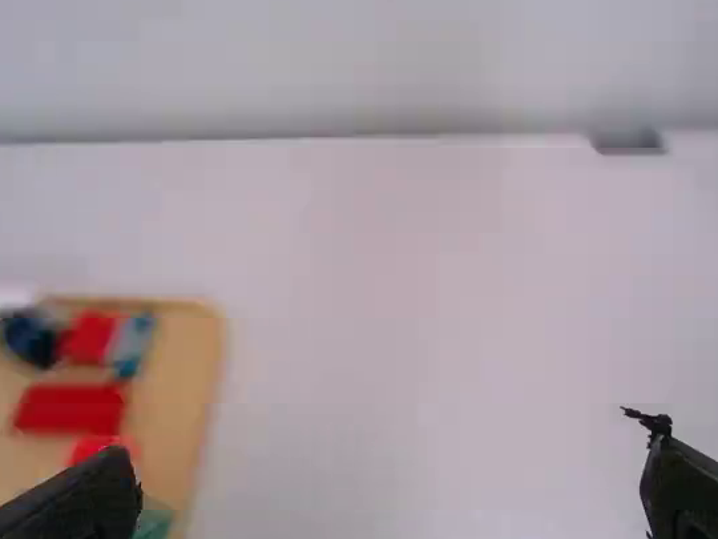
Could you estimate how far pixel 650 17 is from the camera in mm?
402

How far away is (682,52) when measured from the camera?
1.385ft

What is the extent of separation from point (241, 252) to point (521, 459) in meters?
0.263

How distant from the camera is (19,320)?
36.0cm

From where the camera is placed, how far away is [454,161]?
1.551ft

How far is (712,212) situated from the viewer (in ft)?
1.383

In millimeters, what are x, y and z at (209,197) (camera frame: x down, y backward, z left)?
(-63, -465, 131)

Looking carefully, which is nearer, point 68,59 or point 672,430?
point 672,430

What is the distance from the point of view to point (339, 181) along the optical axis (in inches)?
18.36

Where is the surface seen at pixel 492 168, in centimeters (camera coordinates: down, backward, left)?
(-9.1, -46.6, -12.1)

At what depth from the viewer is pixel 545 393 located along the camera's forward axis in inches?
13.56

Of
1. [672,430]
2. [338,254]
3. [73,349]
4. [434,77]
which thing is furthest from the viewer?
[434,77]

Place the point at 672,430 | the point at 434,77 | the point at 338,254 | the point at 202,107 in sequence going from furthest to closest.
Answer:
the point at 202,107 → the point at 434,77 → the point at 338,254 → the point at 672,430

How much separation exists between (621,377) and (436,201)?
0.662 feet

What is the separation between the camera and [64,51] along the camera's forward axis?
47.0 centimetres

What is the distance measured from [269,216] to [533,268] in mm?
223

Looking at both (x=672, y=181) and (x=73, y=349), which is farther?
(x=672, y=181)

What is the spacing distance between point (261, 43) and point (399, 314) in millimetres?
261

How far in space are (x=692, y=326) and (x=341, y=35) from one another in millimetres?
358

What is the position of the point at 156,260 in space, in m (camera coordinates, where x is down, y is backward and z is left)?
(-0.007, -0.430, 0.164)

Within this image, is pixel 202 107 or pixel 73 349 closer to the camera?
pixel 73 349

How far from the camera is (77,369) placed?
374mm

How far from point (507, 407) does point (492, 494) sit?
0.057m
